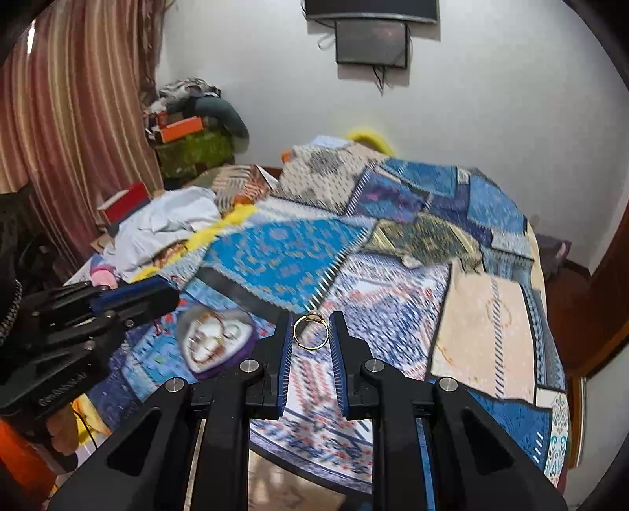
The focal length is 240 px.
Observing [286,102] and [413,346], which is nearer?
[413,346]

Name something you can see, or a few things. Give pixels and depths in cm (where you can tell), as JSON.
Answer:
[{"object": "patchwork cover", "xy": [393, 244], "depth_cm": 44.7}, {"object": "striped curtain", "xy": [79, 118]}]

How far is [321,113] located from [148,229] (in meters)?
1.22

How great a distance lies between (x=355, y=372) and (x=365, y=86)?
1506 mm

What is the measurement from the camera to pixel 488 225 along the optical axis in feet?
1.71

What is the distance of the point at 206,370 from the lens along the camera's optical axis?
225 millimetres

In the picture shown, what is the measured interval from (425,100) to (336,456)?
1.51m

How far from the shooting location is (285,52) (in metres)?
1.11

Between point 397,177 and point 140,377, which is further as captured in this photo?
point 397,177

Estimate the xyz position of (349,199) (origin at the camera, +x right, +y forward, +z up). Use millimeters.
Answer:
(115, 628, 162)

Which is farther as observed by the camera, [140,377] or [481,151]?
[481,151]

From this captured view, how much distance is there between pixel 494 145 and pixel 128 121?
96.23 inches

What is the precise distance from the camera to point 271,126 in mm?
1524

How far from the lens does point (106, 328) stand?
0.09 meters

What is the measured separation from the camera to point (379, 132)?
1277mm

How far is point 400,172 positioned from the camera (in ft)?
2.26

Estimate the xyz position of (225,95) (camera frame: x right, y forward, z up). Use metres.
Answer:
(-0.615, 1.459, 1.245)

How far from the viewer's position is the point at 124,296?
0.12m
